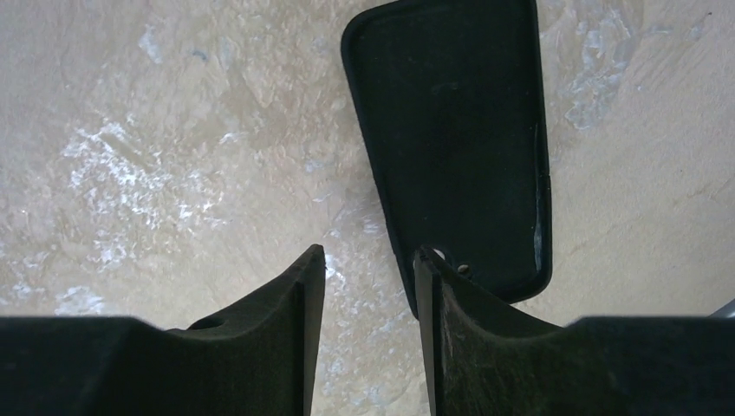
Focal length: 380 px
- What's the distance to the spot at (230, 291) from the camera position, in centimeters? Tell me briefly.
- The camera is separated from the spot at (230, 291) by 19.1 cm.
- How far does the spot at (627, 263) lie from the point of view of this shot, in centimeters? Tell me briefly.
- Measured from the camera, the spot at (627, 263) is 21.2 cm away.
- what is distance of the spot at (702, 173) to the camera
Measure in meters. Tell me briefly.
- Looking through the camera, the spot at (702, 173) is about 0.193 m away.
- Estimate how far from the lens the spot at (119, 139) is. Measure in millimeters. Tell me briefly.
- The camera sees the spot at (119, 139) at a depth of 155 mm.
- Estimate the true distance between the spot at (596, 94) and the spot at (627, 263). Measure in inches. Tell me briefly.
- The distance of the spot at (596, 94) from the spot at (627, 263) is about 4.0 in.
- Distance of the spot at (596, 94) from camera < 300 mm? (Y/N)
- Y
